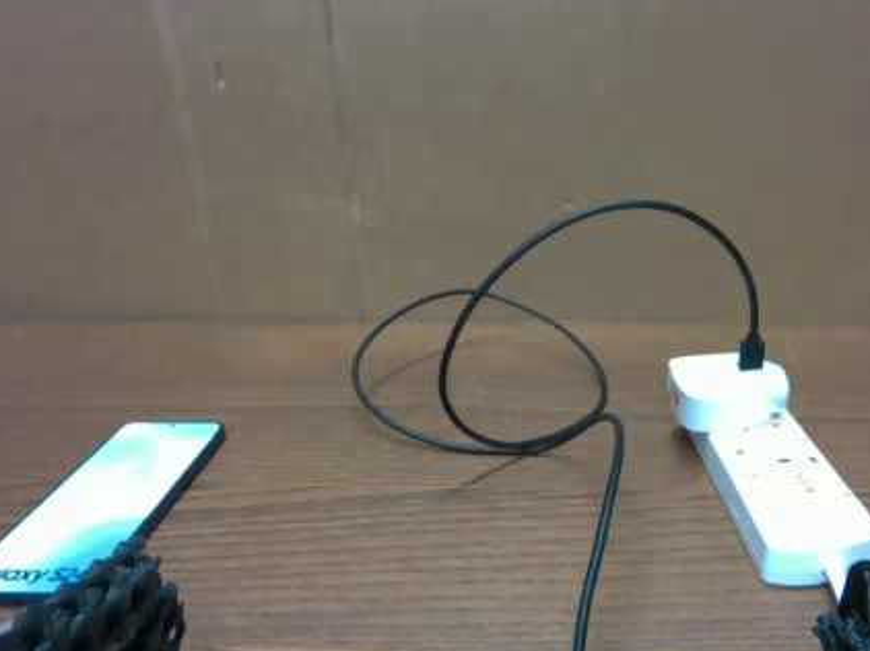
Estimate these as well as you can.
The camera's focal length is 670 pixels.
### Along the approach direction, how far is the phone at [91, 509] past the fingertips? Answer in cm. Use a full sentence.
Ignoring sideways offset, the phone at [91, 509] is ahead of the fingertips along the gripper's axis by 23.6 cm.

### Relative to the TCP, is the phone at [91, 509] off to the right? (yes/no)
no

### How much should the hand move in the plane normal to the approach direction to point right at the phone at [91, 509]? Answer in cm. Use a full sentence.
To center the phone at [91, 509] on the tool axis, the gripper moves 24.7 cm left and 17.4 cm down.

